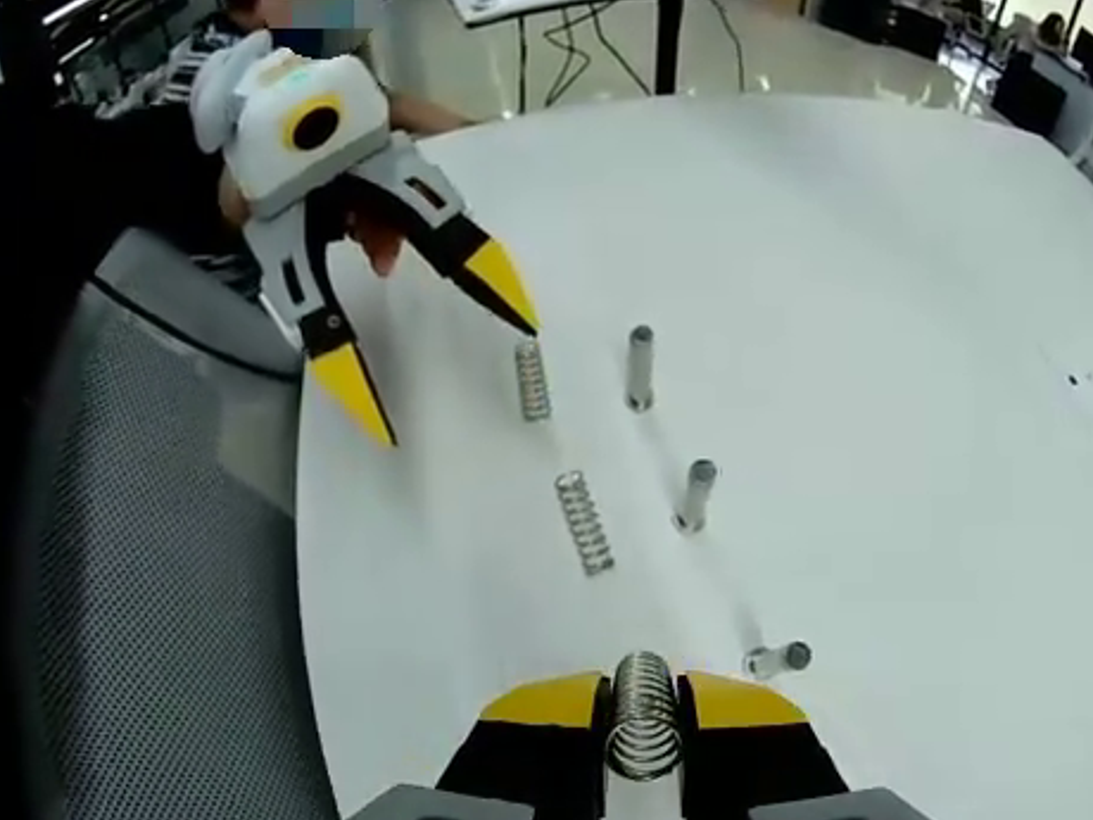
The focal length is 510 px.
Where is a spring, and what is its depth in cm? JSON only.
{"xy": [583, 519], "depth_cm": 25.2}
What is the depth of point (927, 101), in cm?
241.4
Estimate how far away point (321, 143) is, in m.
0.148
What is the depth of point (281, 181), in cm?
15.0
